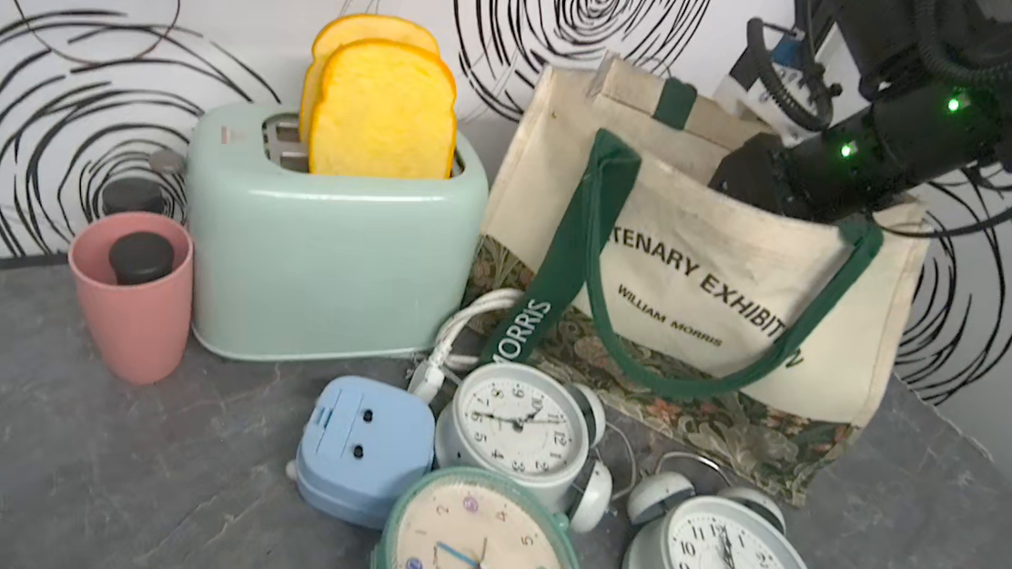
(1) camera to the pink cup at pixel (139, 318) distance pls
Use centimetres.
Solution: 41.3 centimetres
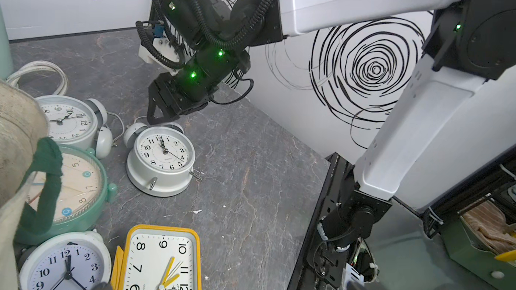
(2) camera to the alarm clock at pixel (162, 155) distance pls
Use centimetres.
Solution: 42.5 centimetres
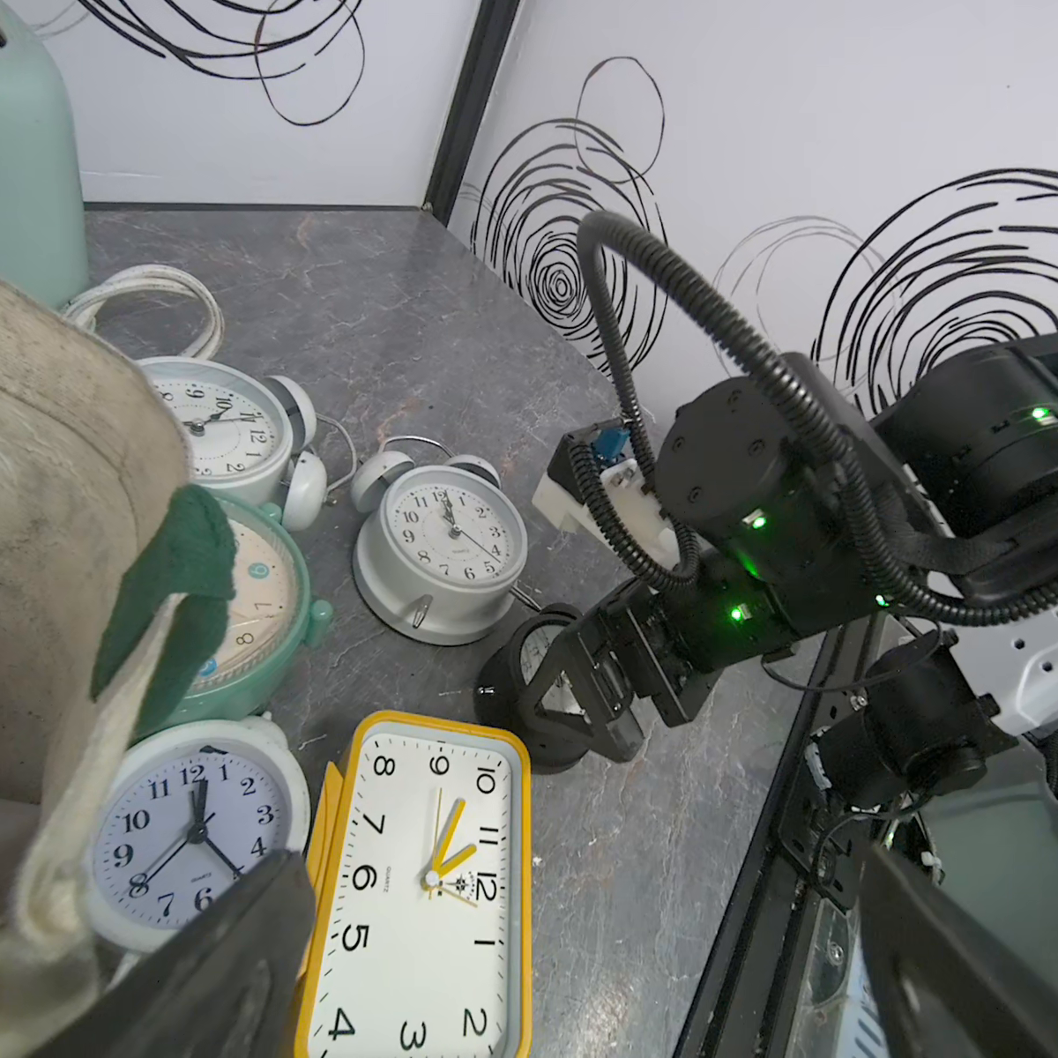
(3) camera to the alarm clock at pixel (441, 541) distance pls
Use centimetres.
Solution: 39.8 centimetres
